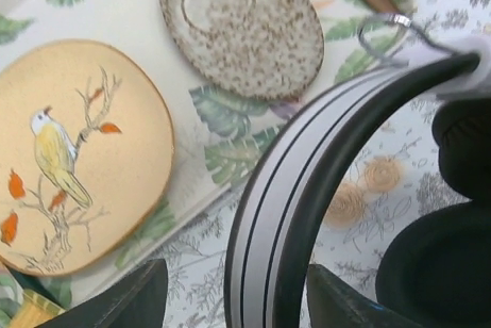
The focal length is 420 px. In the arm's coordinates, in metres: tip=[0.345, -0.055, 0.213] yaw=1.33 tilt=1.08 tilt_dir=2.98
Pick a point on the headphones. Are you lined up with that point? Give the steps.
Headphones: at (487, 271)
Spot straight below the gripper: (235, 271)
Error right in the picture ≈ 0.118 m
Error up in the picture ≈ 0.006 m
Picture right, in the arm's axes = (cos(yaw), sin(yaw)) = (cos(1.33), sin(1.33)) = (0.238, 0.971)
Picture up, in the arm's axes = (-sin(yaw), cos(yaw)) = (-0.971, 0.238)
Move = error right · picture right + error up · picture up = 0.118 · (0.238, 0.971) + 0.006 · (-0.971, 0.238) = (0.022, 0.116) m
New position = tip + move = (0.345, -0.055) + (0.022, 0.116) = (0.367, 0.061) m
Length of the move = √(0.022² + 0.116²) = 0.118 m
Lined up (within 0.02 m)? 0.118 ≥ 0.02, so no
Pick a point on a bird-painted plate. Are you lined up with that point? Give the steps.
Bird-painted plate: at (67, 147)
Spot straight below the gripper: (235, 271)
Error right in the picture ≈ -0.180 m
Error up in the picture ≈ 0.125 m
Picture right, in the arm's axes = (cos(yaw), sin(yaw)) = (cos(1.33), sin(1.33)) = (0.238, 0.971)
Picture up, in the arm's axes = (-sin(yaw), cos(yaw)) = (-0.971, 0.238)
Move = error right · picture right + error up · picture up = -0.180 · (0.238, 0.971) + 0.125 · (-0.971, 0.238) = (-0.164, -0.145) m
New position = tip + move = (0.345, -0.055) + (-0.164, -0.145) = (0.181, -0.200) m
Length of the move = √((-0.164)² + (-0.145)²) = 0.219 m
Lined up (within 0.02 m)? 0.219 ≥ 0.02, so no
